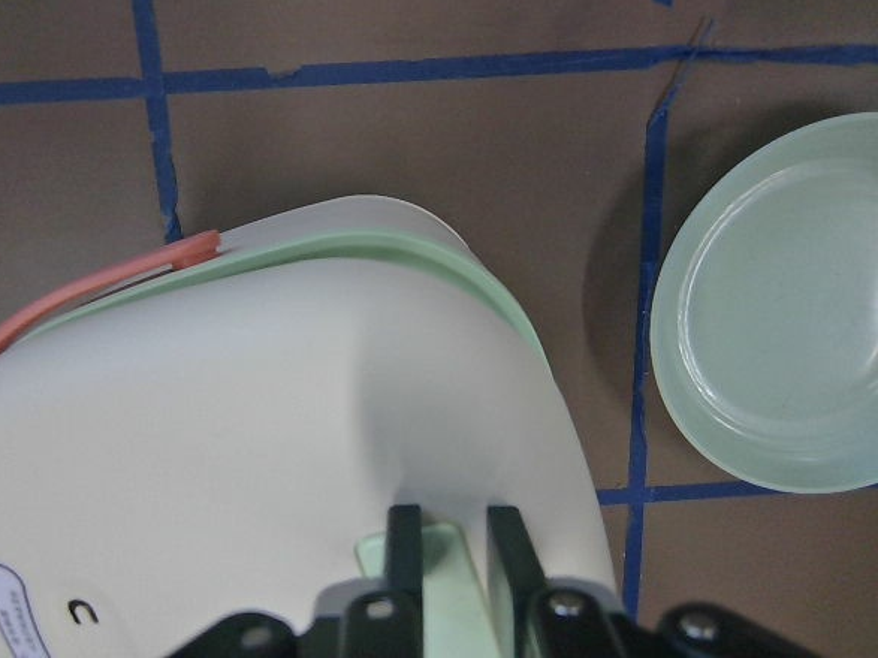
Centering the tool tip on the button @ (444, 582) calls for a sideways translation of 0.4 cm left.
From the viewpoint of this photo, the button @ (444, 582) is 12.4 cm away.
